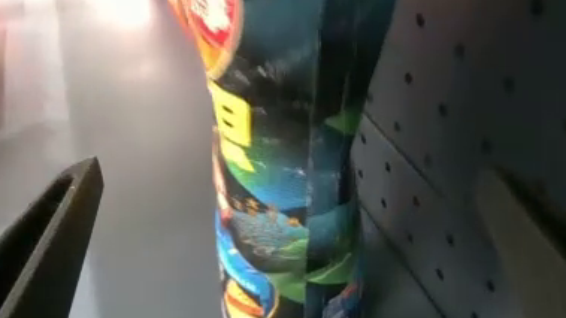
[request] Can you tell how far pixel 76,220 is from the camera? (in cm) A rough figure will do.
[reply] about 10 centimetres
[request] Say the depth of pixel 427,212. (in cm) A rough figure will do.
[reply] about 21 centimetres
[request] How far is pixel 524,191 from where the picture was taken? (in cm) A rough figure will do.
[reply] about 11 centimetres
